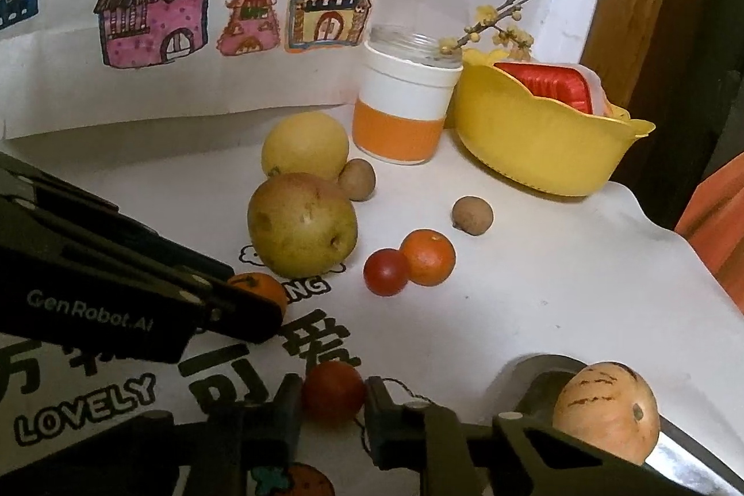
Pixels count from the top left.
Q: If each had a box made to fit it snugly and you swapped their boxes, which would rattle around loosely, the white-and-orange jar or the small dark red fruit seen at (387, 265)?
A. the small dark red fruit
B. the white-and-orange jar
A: A
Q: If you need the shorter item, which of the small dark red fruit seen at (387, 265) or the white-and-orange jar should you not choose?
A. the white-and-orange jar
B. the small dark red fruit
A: A
